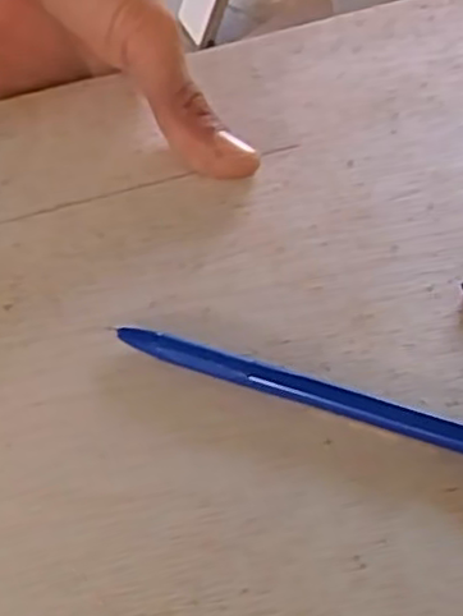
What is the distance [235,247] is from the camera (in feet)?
0.927

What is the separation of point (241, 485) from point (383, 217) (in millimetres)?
112

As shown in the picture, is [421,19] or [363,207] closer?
[363,207]

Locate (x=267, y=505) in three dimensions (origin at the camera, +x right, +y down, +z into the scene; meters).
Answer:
(0.009, 0.051, 0.214)

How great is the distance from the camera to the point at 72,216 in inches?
11.95

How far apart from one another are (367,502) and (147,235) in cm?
12.6

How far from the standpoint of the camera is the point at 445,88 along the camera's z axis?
12.81 inches

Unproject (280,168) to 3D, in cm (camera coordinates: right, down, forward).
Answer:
(1.8, -5.0, 30.5)

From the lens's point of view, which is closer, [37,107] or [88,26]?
[88,26]

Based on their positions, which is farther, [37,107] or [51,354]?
[37,107]

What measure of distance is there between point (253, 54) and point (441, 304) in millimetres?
155

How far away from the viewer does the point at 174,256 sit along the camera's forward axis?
0.927 ft

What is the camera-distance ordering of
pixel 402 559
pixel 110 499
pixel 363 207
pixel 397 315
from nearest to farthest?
1. pixel 402 559
2. pixel 110 499
3. pixel 397 315
4. pixel 363 207

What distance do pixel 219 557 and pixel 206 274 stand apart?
100 millimetres

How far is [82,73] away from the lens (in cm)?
35.8

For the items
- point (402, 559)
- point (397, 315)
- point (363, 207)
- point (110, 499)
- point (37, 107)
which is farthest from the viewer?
point (37, 107)

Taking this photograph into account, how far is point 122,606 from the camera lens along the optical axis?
203 mm

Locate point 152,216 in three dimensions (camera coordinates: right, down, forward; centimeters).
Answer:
(-2.7, -3.2, 29.7)

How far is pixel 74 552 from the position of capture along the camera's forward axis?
0.216 metres

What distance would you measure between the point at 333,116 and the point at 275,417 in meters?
0.136

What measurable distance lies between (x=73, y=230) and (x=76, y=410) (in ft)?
0.254

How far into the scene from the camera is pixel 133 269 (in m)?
0.283

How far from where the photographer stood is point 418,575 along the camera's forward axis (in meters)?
0.198
